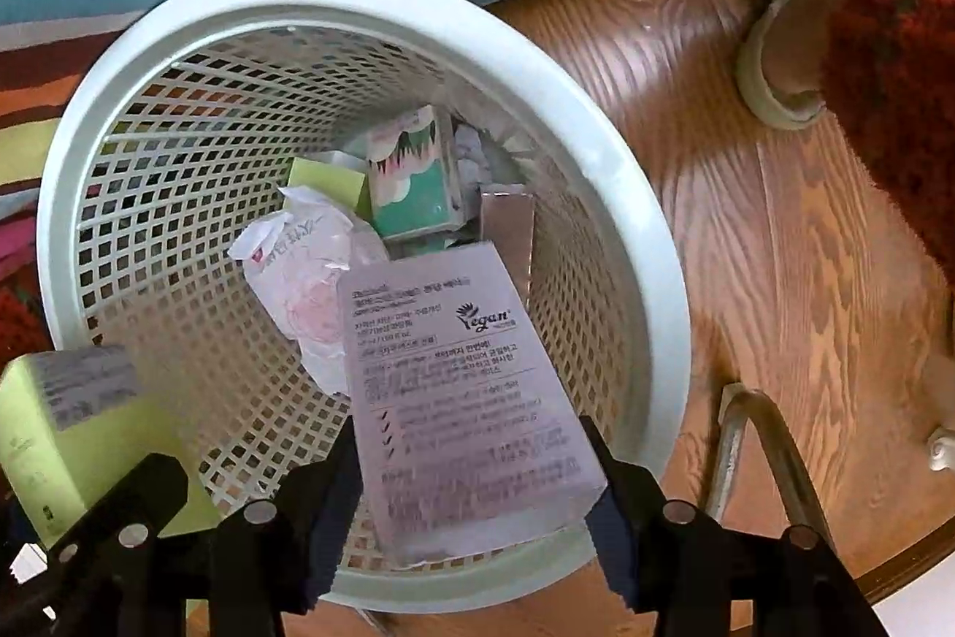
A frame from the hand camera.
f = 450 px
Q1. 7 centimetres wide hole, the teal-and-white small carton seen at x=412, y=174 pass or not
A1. yes

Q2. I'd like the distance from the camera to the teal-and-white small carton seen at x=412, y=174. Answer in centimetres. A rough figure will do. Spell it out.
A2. twenty-four centimetres

